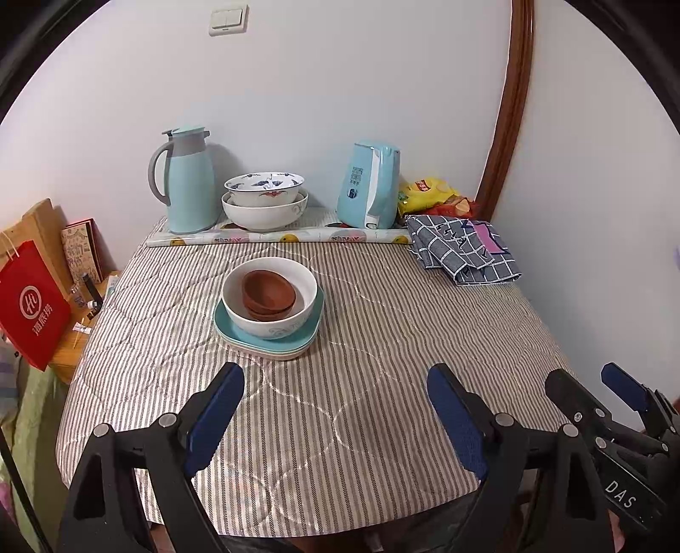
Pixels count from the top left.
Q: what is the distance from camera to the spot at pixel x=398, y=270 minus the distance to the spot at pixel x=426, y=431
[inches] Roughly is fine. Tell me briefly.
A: It's 9 inches deeper.
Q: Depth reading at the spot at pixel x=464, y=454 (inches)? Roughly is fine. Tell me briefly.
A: Maybe 3 inches.
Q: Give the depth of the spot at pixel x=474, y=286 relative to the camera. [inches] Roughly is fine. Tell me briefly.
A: Maybe 20 inches.
